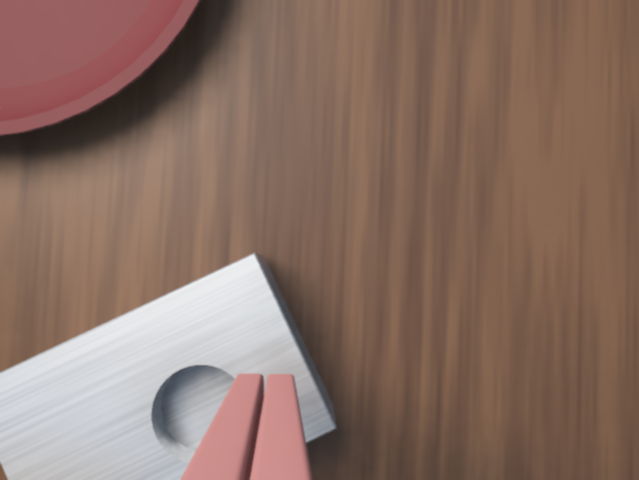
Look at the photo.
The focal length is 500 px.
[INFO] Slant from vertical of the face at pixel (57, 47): 90 deg
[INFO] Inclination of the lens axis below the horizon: 87 deg
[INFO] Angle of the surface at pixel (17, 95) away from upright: 69 deg
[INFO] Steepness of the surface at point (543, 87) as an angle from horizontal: 0 deg
